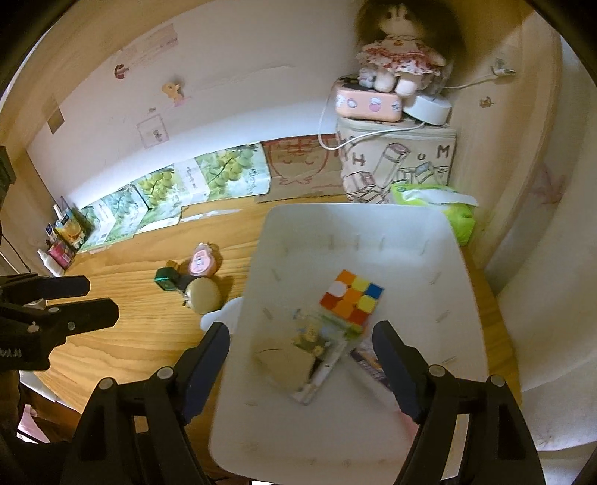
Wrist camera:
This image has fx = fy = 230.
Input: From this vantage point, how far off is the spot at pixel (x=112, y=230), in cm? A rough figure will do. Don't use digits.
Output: Fifty-two centimetres.
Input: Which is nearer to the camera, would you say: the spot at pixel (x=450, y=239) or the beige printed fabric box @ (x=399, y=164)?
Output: The spot at pixel (x=450, y=239).
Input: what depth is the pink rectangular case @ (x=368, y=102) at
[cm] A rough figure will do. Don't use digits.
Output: Twenty-seven centimetres.
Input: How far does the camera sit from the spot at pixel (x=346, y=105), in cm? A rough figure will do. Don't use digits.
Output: Twenty-eight centimetres.
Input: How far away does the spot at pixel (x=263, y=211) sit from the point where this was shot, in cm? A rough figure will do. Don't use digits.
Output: Forty-four centimetres.
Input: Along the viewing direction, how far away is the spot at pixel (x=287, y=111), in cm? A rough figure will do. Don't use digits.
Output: Thirty-seven centimetres.
